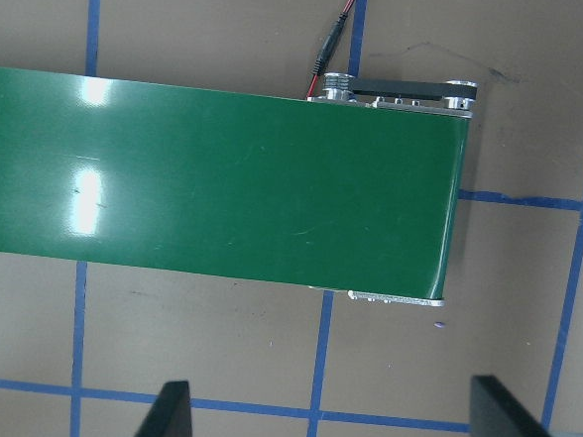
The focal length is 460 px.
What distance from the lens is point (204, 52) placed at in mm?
422

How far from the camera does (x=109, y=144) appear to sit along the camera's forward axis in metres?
0.369

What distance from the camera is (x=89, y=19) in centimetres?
41.9

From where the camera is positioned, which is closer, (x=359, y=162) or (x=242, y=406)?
(x=359, y=162)

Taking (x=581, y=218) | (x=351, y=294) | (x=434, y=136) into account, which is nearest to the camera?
(x=434, y=136)

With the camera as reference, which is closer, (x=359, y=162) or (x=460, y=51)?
(x=359, y=162)

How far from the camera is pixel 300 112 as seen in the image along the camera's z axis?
36.1cm

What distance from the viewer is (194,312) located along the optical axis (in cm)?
45.8

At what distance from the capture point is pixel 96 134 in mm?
368

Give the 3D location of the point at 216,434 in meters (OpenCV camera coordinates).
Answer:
(-0.078, 0.225, 0.477)

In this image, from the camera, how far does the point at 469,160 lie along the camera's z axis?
43.5 cm

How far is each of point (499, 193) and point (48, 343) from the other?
18.55 inches

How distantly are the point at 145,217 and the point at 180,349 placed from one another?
0.159 metres

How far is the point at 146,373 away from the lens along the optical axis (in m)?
0.468

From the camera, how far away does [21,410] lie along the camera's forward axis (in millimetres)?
476

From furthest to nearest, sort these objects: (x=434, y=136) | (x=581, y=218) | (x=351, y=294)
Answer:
(x=581, y=218) → (x=351, y=294) → (x=434, y=136)

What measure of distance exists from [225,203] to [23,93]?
181mm

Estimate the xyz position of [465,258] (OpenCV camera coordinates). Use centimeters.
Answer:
(17.1, 3.9, 44.8)

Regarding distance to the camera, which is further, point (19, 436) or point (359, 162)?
point (19, 436)

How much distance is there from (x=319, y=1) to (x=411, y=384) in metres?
0.383

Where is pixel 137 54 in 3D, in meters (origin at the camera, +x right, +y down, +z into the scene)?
(-0.142, -0.152, 0.423)

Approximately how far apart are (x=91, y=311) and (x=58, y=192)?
14.2 centimetres

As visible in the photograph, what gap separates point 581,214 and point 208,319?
37.9cm
